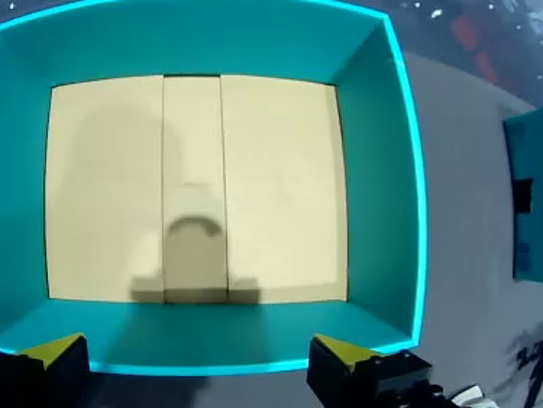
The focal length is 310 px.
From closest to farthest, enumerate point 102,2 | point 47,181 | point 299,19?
point 102,2 < point 299,19 < point 47,181

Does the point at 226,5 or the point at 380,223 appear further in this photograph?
the point at 380,223

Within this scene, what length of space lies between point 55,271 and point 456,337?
1.937 feet

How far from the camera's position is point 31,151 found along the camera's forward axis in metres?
0.251

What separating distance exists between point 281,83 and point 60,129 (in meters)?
0.270

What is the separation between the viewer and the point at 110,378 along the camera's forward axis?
0.287m

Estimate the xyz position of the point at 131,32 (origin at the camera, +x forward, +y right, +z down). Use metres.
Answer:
(0.234, -0.122, -0.166)

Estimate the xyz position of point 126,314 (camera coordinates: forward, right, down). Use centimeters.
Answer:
(26.2, -13.9, 10.8)

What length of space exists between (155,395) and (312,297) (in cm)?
22.5

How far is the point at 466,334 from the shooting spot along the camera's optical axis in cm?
41.2

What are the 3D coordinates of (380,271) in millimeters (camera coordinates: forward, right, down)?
(288, 110, 64)

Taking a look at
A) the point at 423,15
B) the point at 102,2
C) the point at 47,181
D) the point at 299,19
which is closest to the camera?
the point at 102,2

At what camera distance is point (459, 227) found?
0.413 meters

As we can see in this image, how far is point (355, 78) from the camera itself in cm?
31.5

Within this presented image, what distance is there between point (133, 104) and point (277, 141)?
0.169 m

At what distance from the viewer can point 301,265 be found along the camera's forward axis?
0.344 meters

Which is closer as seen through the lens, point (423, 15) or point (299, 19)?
point (299, 19)

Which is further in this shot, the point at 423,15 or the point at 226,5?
the point at 423,15

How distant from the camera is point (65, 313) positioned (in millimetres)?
241

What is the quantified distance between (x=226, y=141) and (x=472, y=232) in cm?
40.5

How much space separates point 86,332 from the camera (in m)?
0.208

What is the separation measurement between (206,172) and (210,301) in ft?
0.462

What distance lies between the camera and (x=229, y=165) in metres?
0.332
